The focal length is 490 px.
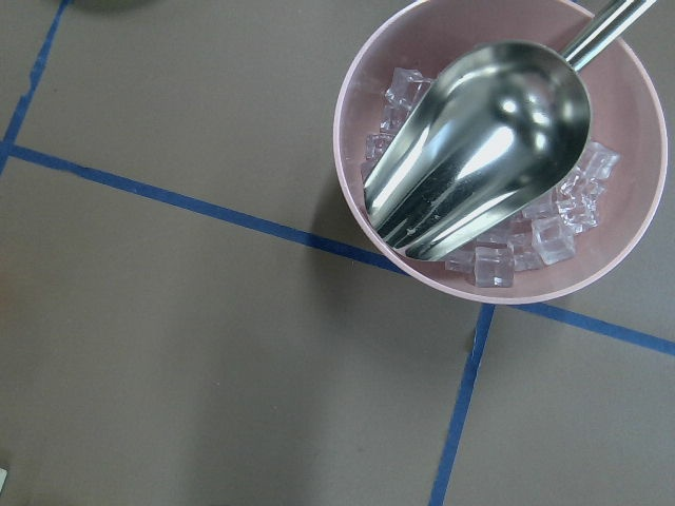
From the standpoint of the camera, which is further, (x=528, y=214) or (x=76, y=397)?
(x=76, y=397)

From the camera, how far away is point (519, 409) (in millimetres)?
365

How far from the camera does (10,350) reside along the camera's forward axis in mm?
369

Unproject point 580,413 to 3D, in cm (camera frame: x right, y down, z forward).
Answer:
(18.1, 12.2, 36.5)

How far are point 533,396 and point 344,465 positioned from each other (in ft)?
0.493

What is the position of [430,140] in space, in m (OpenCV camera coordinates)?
(0.059, -0.071, 0.313)

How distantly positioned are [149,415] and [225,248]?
5.40 inches

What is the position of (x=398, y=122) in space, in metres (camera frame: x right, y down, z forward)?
(0.043, -0.094, 0.356)

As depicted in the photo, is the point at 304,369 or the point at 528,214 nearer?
the point at 528,214

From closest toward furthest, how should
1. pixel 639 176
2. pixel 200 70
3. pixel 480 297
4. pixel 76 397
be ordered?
pixel 480 297 < pixel 639 176 < pixel 76 397 < pixel 200 70

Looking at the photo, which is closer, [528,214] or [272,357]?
[528,214]

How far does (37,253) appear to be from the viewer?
379 millimetres

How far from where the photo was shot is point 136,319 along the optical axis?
373 millimetres

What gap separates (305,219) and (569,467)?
0.889 feet

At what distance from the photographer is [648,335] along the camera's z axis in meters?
0.373

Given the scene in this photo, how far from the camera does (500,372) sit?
0.369 m

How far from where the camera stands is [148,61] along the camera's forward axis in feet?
1.312

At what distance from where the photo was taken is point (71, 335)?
0.371 metres

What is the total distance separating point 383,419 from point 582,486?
154 millimetres

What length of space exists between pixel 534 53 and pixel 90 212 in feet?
1.109

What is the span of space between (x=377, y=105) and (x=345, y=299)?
0.146 metres

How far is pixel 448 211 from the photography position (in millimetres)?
318

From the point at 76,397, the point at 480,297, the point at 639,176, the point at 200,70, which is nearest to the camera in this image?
the point at 480,297
